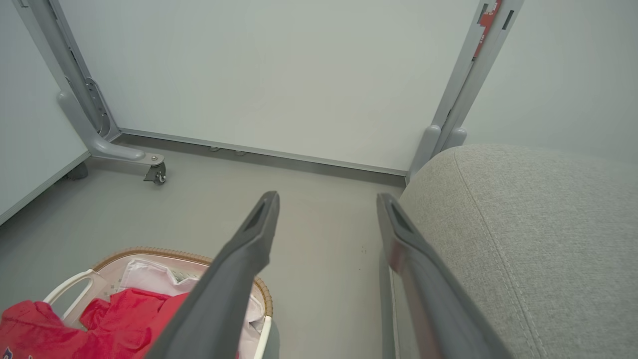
Which of the point at (570, 279) and the point at (582, 138) is at the greater distance from the camera? the point at (582, 138)
Let me check the distance from the point at (570, 279) to the point at (287, 115). approx. 60.5 cm
I want to know how far the point at (292, 112) is from the camera. approx. 65.1 cm
the depth at the point at (540, 173)? approx. 29.7 cm
Between the point at (292, 112) and the point at (540, 173), how far is it? approx. 52.2 cm
Estimate the distance that separates the point at (168, 92) and the point at (582, 138). approx. 108.4 cm
